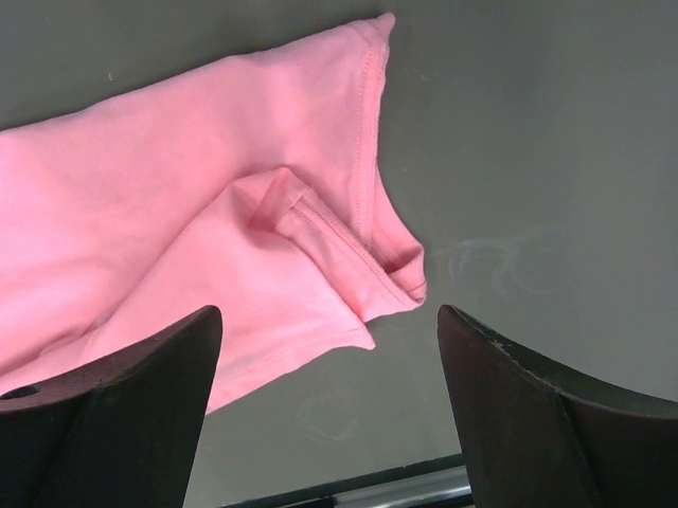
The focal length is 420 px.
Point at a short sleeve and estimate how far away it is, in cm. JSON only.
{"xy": [318, 254], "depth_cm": 22.9}
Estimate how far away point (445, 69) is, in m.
0.217
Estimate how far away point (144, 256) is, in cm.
24.7
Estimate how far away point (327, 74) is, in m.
0.208
